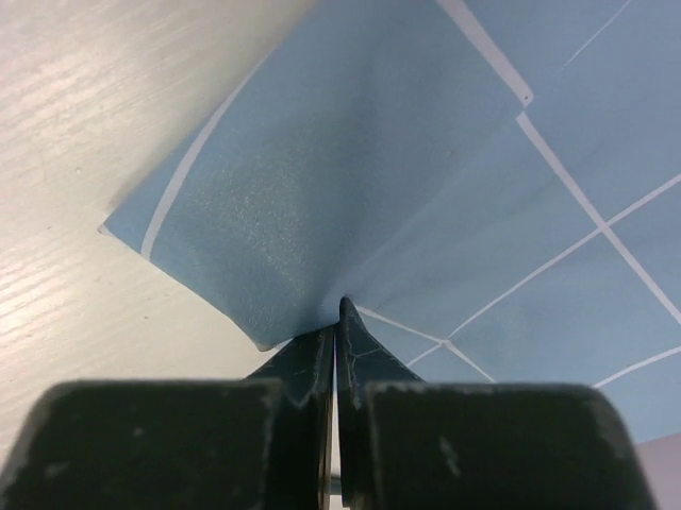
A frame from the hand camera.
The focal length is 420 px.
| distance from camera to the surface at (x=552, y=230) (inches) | 5.6 |
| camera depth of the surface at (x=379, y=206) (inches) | 4.8 |
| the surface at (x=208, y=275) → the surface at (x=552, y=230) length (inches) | 4.5 |
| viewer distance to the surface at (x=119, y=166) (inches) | 3.8 |
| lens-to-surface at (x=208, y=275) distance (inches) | 4.9 |
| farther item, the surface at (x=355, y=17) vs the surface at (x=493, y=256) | surface at (x=493, y=256) |
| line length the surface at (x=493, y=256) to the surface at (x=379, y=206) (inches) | 2.0 |
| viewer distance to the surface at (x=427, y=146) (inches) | 4.4 |
